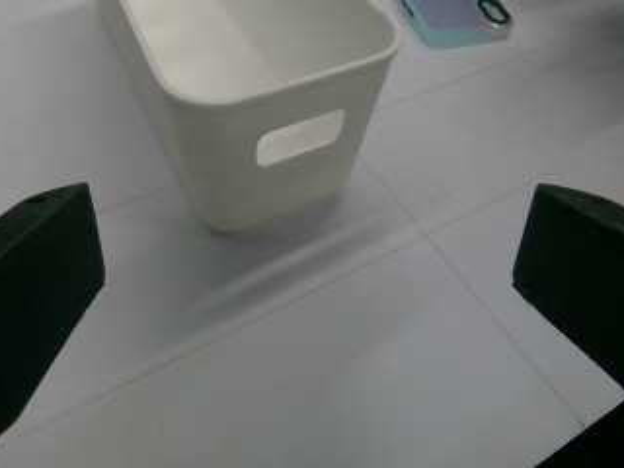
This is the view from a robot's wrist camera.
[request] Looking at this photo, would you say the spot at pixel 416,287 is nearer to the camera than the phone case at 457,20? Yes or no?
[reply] yes
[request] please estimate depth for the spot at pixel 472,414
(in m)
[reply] 0.186 metres
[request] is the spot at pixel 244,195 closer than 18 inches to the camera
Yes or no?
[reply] yes
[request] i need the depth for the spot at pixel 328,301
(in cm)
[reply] 20.7 centimetres
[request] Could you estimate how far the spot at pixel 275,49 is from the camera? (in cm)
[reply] 28.5 centimetres
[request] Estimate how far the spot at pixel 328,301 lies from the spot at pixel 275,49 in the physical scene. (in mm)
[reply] 179 millimetres
